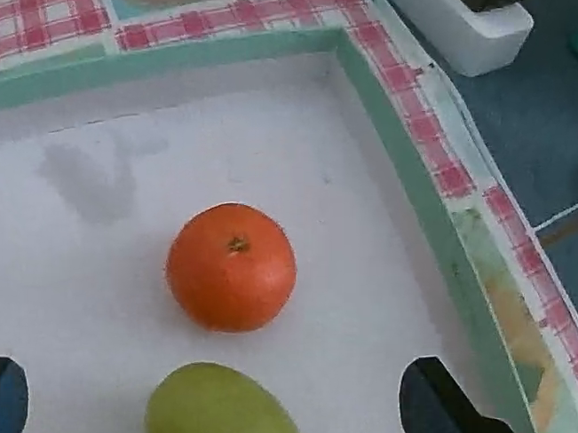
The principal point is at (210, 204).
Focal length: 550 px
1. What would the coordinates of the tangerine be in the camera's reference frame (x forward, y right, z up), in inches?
(6.0, 0.2, -0.5)
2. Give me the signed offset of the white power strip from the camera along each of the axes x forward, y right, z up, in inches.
(9.3, 4.4, 4.2)
